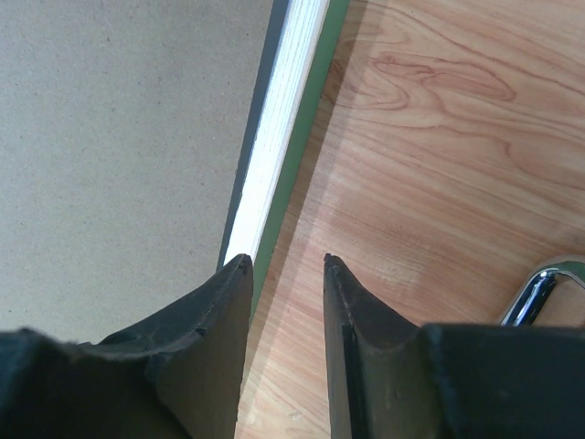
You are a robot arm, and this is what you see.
camera depth of the spot at x=96, y=136: 22.4 cm
the spot at x=533, y=288 range from camera: 14.5 cm
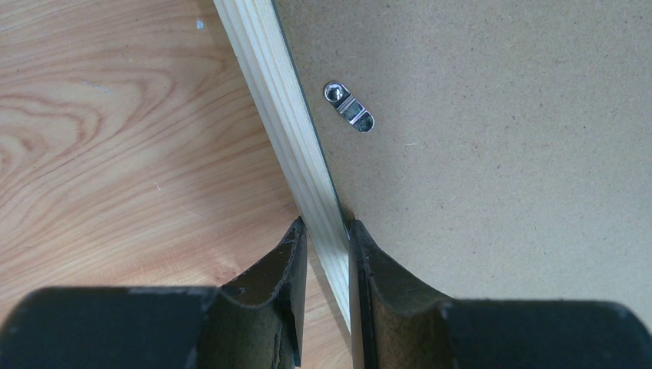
camera depth of the spot at x=198, y=270: 16.0 cm
the spot at x=84, y=255 range from camera: 14.2 cm
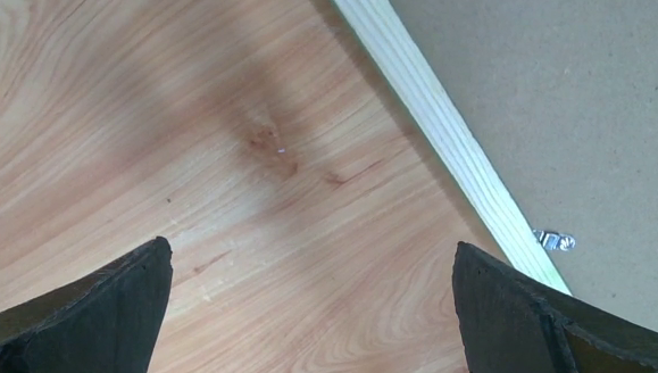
camera depth of the spot at x=422, y=112: 20.3 cm
the spot at x=541, y=188 range from camera: 23.0 cm
